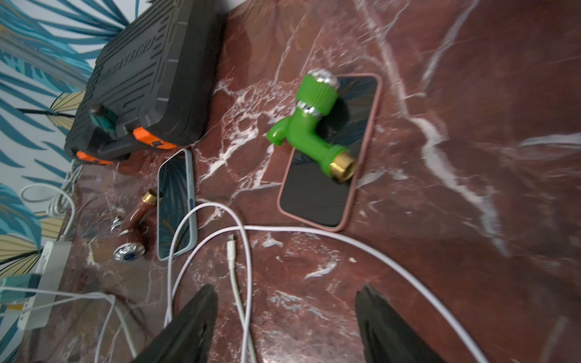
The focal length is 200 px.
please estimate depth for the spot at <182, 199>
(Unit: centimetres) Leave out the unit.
30.1
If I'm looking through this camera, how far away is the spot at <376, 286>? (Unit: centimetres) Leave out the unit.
16.5
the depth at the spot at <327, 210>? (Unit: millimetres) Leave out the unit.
192
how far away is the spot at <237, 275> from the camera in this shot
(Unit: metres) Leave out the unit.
0.232
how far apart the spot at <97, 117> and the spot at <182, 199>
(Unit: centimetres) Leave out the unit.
16.5
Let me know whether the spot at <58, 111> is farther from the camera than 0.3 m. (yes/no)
Yes.
